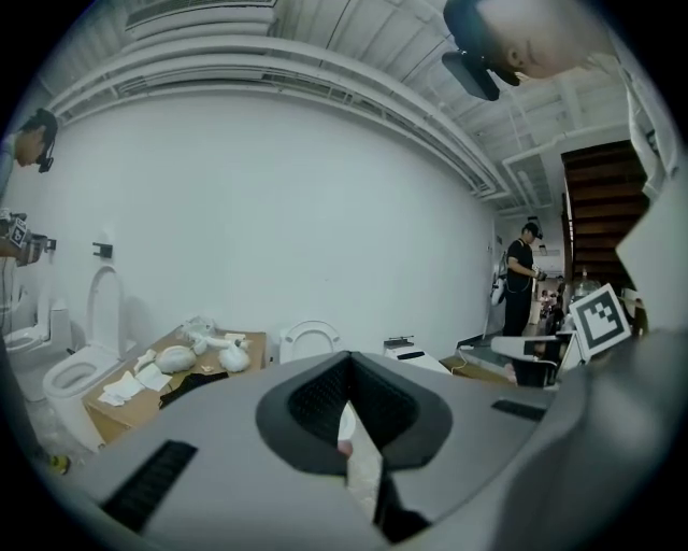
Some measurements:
1. Can you measure the seat seen at column 311, row 335 to point column 218, row 262 in mm? Reply in plain English.
A string stretched from the seat seen at column 311, row 335 to point column 218, row 262 would measure 734 mm.
2. Depth reading at the seat seen at column 311, row 335 in mm? Reply in plain English.
The seat seen at column 311, row 335 is at a depth of 880 mm.
3. Would you say point column 200, row 292 is behind point column 427, row 163, depth-wise, from the camera's view? True or false?
false
4. Which is the far one, point column 479, row 266 or point column 350, row 179? Reply in plain English.
Depth comparison of point column 479, row 266 and point column 350, row 179: the farther is point column 479, row 266.
5. Quick one: point column 349, row 223 nearer the lens than point column 218, row 262? True or false?
false
6. How far off is point column 242, row 158 from whoever took this picture in mm? Reply in plain English.
From the lens, point column 242, row 158 is about 871 mm away.
